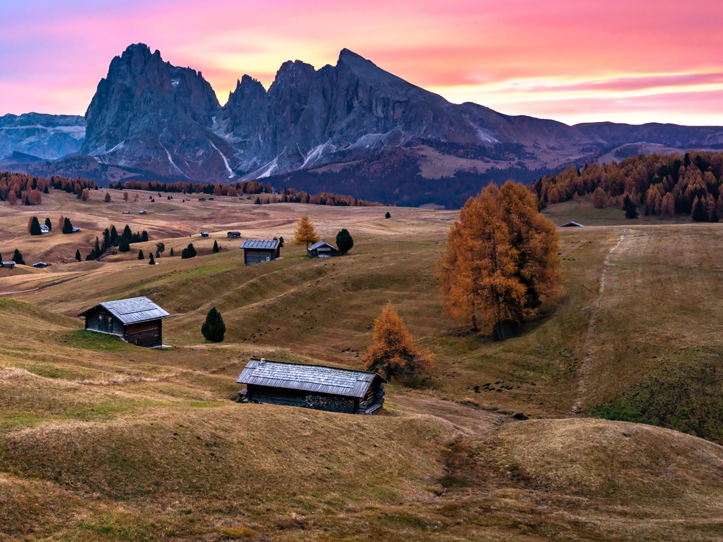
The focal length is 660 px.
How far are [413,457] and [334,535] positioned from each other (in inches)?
543

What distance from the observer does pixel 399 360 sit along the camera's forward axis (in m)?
64.3

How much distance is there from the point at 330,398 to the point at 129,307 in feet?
90.8

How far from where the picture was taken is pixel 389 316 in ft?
216

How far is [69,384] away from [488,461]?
25.1m

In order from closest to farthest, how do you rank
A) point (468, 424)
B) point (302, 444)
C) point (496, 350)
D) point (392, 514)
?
point (392, 514) < point (302, 444) < point (468, 424) < point (496, 350)

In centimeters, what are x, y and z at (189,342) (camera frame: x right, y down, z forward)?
(-1936, 799, 7303)

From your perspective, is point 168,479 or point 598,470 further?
point 598,470

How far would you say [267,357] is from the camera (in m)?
61.3

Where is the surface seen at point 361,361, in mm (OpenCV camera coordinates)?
(-3, 9575, 69670)

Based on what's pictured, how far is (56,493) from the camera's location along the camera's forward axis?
2399 cm

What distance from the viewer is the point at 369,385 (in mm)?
47322

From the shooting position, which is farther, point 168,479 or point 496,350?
point 496,350

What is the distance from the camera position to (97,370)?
45.2m

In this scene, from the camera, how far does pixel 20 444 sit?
26.3 meters

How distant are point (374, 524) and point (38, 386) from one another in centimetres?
2034

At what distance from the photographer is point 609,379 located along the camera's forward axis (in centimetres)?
5835

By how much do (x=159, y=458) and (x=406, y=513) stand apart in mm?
10997

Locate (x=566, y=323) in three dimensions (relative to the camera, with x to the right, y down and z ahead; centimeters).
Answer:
(2133, 554, 7005)

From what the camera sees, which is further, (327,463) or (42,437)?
(327,463)

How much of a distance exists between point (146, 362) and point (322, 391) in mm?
16985

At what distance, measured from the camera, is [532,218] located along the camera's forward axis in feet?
248

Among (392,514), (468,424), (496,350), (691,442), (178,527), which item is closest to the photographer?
(178,527)
